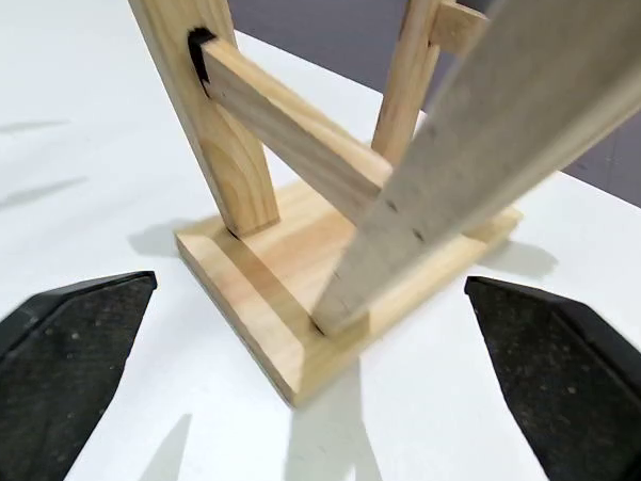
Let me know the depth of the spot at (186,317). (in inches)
7.6 in.
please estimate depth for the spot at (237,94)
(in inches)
5.0 in.
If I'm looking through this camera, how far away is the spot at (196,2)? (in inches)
5.1 in.
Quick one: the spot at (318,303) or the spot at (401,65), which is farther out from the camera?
The spot at (401,65).
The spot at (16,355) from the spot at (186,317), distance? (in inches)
5.7 in.
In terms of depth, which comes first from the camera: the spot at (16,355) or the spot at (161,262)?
The spot at (16,355).
